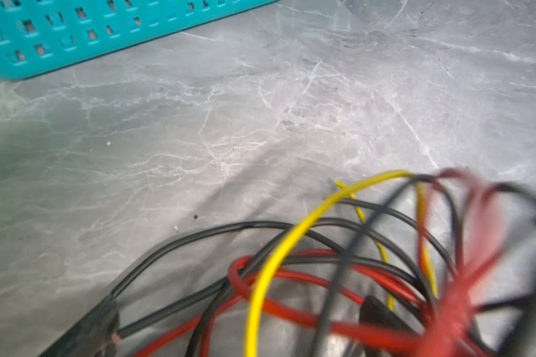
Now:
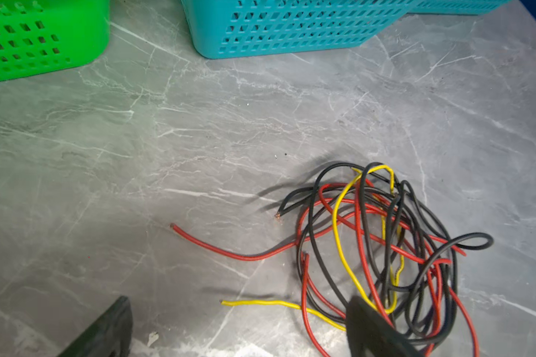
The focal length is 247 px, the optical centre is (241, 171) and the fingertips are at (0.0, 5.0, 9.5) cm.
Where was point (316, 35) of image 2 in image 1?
out of view
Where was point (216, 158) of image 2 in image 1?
[46, 280]
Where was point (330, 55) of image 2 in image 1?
[248, 19]
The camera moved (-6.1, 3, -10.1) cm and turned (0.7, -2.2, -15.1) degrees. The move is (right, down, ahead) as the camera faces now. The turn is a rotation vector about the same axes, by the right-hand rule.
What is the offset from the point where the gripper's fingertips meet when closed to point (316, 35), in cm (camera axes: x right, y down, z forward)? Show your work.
Same point in image 1: out of view, so can't triangulate
Depth by eye ≈ 22.7 cm
Right of the camera ≈ 6.9 cm
Down from the camera ≈ -11.7 cm
From the fingertips = (right, down, depth) - fingertips = (6.9, -11.7, 22.7) - (0.0, 5.0, 9.5) = (6.9, -16.7, 13.2) cm
Would the fingertips close on that exact spot? no
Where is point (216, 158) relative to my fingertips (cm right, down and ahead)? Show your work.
Same point in image 1: (46, 280)
Lens distortion: small
Corrected for the turn = (46, 280) rotated by (-0.7, 2.2, 15.1) degrees = (39, 228)
Parallax in x = 39 - 216 = -177 px
Pixels from centre = 39 - 241 = -202 px
Depth = (focal length * move right - pixels from centre * move ahead) / parallax = (247 * (-6.1) - (-202) * (-10.1)) / (-177) = (-1506.7 - 2040.2) / (-177) = -3546.9 / (-177) = 20.0 cm
Right of the camera ≈ -2.0 cm
Down from the camera ≈ -0.9 cm
From the fingertips = (right, down, depth) - fingertips = (-2.0, -0.9, 20.0) - (0.0, 5.0, 9.5) = (-2.0, -5.9, 10.5) cm
Would the fingertips close on that exact spot? no
